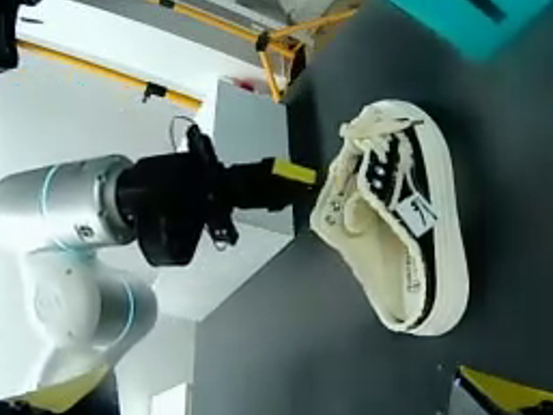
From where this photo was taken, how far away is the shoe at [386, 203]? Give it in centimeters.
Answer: 37.1 centimeters
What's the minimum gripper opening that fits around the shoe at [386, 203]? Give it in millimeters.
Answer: 130 millimeters
